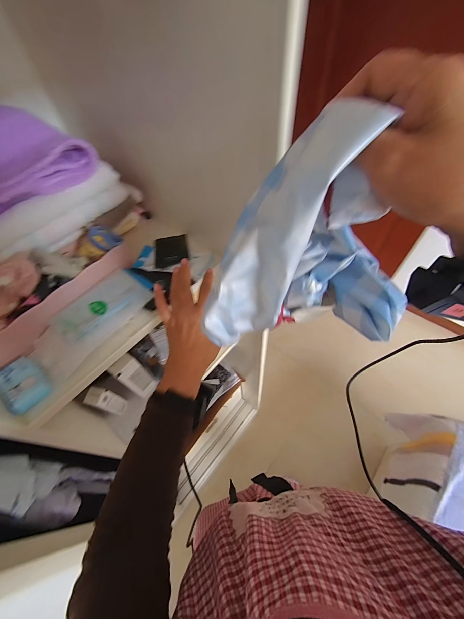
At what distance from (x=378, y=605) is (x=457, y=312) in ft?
0.671

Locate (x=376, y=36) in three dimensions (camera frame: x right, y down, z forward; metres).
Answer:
(0.696, -1.315, 1.174)

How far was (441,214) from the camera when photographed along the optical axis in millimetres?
145

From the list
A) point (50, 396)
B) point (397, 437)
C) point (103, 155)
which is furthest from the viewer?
point (397, 437)

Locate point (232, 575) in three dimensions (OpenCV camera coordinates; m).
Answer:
(0.000, 0.226, 0.212)

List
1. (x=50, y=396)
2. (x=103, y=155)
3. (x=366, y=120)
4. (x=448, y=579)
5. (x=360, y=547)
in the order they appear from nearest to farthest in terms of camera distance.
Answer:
(x=366, y=120) → (x=448, y=579) → (x=360, y=547) → (x=50, y=396) → (x=103, y=155)

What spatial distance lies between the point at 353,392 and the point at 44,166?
165.4cm

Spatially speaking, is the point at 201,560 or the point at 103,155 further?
the point at 103,155

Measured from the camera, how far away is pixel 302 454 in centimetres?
129.5

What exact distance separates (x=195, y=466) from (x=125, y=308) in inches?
39.29

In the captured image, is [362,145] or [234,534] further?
[234,534]

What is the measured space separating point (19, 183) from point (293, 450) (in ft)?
4.849

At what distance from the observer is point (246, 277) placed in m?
0.219

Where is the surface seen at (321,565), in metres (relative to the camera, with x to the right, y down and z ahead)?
(0.062, 0.176, 0.172)

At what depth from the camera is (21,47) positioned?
47.8cm

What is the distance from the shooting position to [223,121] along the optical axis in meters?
0.658

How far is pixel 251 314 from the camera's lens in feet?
0.828

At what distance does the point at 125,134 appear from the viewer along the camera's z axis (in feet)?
2.060

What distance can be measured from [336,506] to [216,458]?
1.059m

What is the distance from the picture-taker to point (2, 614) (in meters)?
0.588

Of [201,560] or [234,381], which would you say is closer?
[201,560]

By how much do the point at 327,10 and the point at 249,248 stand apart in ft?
4.367

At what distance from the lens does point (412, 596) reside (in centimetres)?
16.9
